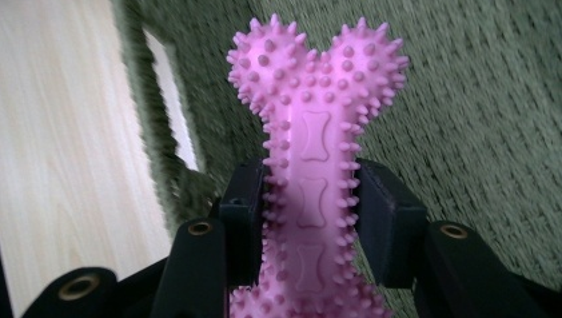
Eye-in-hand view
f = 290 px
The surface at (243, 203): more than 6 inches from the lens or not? No
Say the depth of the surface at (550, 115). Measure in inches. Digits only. 7.7
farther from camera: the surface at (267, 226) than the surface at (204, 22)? No
